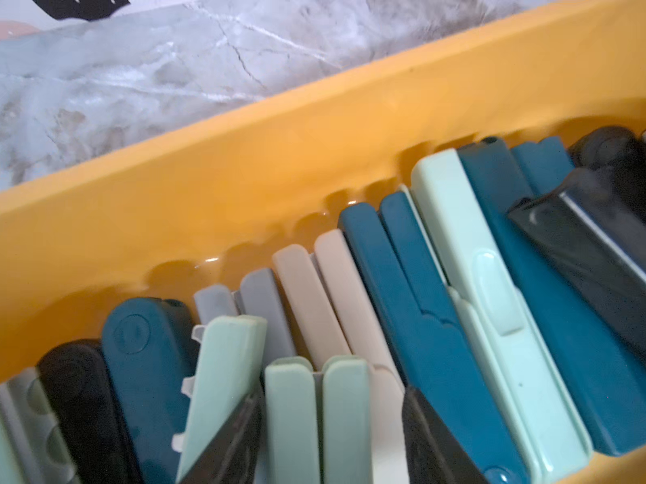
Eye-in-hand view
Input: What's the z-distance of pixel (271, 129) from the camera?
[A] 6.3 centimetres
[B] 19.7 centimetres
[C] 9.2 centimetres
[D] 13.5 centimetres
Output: C
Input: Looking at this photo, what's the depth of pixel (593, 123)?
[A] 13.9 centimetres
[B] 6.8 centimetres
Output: A
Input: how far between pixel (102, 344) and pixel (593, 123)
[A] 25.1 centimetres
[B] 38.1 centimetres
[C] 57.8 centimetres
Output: A
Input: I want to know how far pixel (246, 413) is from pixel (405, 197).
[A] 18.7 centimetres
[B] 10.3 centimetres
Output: B
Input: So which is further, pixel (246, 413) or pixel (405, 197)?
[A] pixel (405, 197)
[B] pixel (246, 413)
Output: A
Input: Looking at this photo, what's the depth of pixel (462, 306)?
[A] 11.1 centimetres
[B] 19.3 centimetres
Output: A
